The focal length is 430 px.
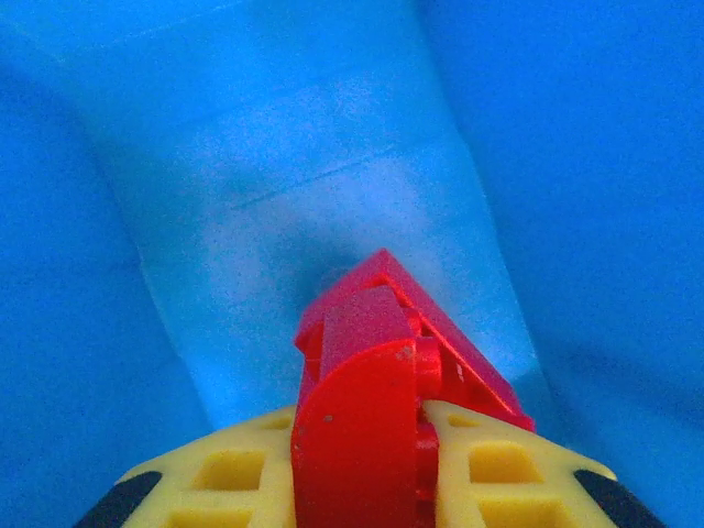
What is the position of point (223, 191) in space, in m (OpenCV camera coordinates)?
(-0.048, -0.026, 0.155)

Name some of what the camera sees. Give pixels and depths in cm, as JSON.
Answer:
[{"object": "red lego", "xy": [369, 375], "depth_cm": 6.3}]

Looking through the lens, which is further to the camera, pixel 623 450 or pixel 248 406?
pixel 248 406

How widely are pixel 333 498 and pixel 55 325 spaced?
8.5 cm

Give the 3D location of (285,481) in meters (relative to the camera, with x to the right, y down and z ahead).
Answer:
(-0.010, 0.031, 0.062)

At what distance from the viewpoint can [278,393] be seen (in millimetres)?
160

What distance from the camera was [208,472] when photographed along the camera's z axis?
0.069 meters

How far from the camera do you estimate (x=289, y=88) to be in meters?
0.156

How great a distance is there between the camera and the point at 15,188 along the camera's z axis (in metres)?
0.113

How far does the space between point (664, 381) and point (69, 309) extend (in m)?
0.153

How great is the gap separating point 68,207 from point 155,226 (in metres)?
0.027

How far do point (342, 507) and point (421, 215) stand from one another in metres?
0.115

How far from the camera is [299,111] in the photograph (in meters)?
0.156

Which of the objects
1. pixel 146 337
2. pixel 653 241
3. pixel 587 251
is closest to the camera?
pixel 653 241

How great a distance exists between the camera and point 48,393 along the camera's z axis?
9.5 centimetres

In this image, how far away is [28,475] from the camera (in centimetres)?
8.1

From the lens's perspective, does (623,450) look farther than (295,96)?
No

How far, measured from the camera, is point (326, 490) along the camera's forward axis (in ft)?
0.214
